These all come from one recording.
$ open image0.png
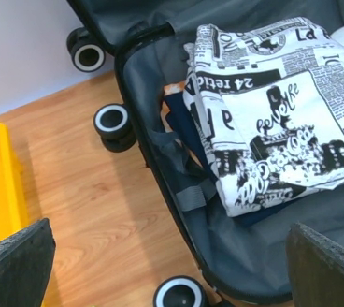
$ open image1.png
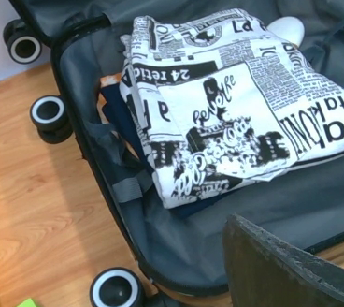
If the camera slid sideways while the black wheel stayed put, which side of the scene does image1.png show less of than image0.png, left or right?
Left.
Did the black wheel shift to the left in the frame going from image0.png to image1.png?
Yes.
